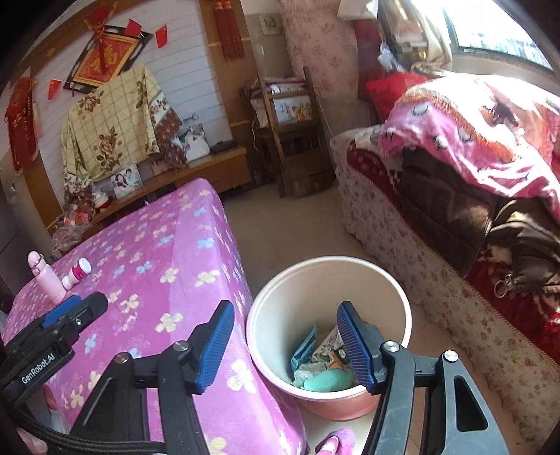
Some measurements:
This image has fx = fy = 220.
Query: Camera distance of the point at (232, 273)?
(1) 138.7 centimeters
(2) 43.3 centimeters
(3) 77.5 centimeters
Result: 2
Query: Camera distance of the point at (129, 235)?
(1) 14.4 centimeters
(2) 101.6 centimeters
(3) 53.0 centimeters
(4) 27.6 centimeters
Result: 3
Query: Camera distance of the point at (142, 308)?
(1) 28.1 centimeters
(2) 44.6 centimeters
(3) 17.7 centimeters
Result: 1
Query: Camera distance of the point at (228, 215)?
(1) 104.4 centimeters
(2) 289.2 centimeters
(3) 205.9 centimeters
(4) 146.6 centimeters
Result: 4
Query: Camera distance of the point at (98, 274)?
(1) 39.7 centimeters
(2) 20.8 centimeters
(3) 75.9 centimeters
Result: 1
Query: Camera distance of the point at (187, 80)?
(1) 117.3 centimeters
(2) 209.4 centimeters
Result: 1
